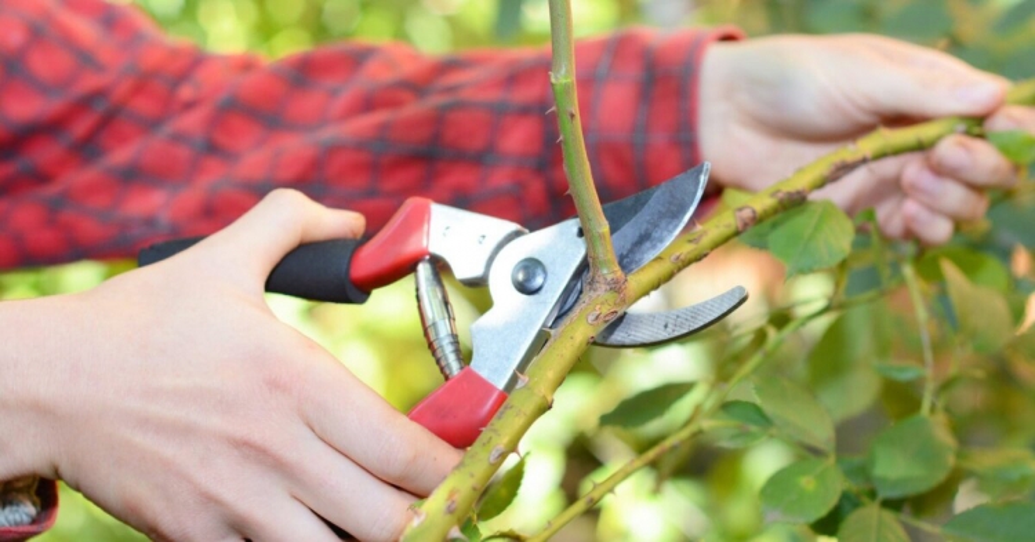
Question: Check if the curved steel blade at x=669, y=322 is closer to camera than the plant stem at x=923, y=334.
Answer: Yes.

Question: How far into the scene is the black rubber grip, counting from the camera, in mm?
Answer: 507 millimetres.

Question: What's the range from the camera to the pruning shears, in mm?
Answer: 496 millimetres.

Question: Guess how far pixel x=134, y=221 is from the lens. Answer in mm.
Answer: 739 millimetres.

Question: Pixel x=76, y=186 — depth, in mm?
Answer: 753 millimetres.

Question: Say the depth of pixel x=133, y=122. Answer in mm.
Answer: 779 millimetres.

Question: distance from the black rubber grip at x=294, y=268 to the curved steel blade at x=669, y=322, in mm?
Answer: 128 millimetres.

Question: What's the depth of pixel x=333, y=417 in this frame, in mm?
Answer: 458 millimetres.

